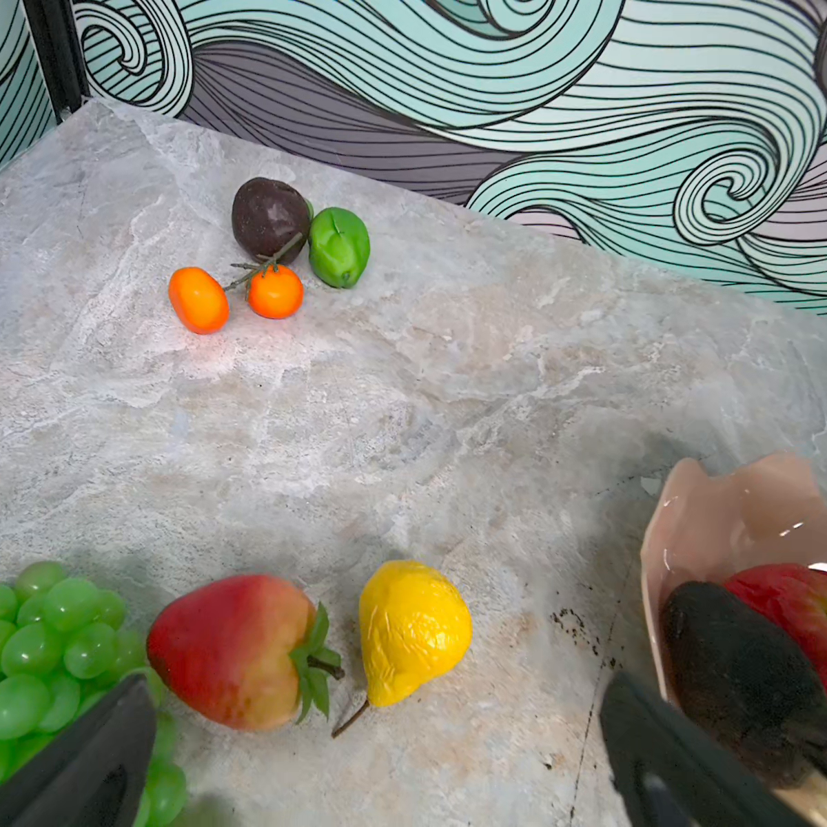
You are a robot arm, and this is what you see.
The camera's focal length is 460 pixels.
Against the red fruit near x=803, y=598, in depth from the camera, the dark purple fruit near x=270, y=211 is farther.
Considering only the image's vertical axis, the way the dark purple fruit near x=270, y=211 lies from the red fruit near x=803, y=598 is up.
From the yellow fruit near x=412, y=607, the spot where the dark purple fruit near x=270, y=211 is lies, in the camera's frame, 9.7cm left, 22.8cm up and 14.5cm forward.
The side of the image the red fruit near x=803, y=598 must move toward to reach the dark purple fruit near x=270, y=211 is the left.
